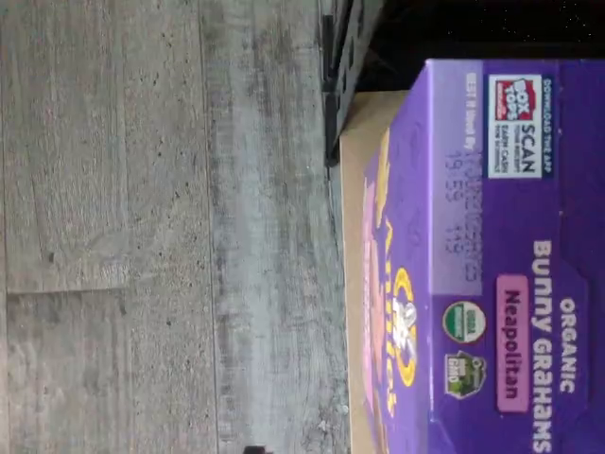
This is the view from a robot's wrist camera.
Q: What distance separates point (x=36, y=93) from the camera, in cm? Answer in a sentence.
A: In this image, the depth of point (x=36, y=93) is roughly 40.5 cm.
